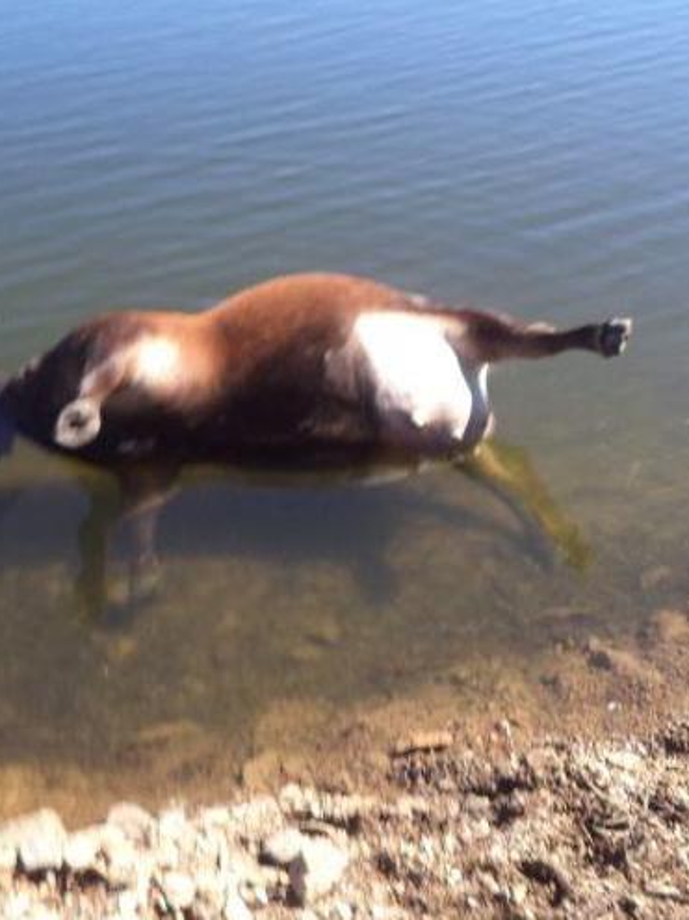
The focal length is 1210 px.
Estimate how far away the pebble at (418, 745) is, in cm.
405.1
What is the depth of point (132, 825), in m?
3.633
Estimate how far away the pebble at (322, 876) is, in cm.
308.2
